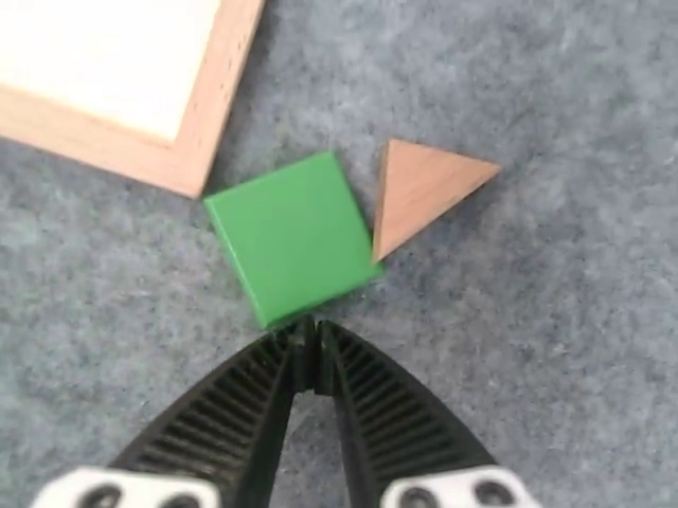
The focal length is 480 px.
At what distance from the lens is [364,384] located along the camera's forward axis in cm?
10.2

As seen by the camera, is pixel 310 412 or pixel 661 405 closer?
pixel 310 412

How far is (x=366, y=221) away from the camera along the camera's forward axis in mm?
134

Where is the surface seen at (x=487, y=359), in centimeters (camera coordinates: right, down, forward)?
(4.1, 3.1, 14.2)

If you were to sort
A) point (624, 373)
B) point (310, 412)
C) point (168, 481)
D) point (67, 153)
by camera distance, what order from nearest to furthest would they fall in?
point (168, 481)
point (67, 153)
point (310, 412)
point (624, 373)

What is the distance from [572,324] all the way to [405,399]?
0.08 m

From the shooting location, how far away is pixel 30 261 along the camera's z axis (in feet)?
0.38

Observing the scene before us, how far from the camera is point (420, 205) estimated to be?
0.13 m

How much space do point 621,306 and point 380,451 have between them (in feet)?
0.35

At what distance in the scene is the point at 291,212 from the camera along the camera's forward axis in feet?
0.40

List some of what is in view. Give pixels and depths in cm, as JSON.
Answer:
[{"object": "green square", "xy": [291, 237], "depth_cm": 12.0}]

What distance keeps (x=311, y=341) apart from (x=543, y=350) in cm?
7.3

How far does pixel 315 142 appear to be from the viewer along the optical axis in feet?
0.43

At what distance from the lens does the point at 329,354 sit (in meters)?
0.11

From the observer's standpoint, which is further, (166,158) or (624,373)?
(624,373)

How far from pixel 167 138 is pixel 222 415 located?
6.7 centimetres

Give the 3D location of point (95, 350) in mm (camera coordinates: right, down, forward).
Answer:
(-63, 24, 120)

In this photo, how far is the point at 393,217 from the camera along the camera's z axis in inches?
4.96
